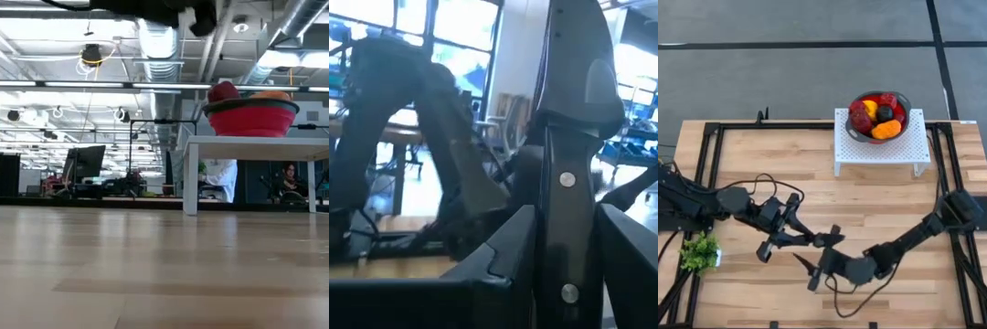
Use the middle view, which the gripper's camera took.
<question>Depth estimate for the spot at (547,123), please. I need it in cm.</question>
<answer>12.0 cm</answer>
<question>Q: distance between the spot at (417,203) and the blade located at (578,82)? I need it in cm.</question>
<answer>278.9 cm</answer>
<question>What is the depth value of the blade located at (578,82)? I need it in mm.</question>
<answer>123 mm</answer>
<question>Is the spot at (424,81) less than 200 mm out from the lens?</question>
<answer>no</answer>
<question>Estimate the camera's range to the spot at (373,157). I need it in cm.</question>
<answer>53.7 cm</answer>
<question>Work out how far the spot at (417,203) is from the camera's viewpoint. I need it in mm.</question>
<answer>2795 mm</answer>
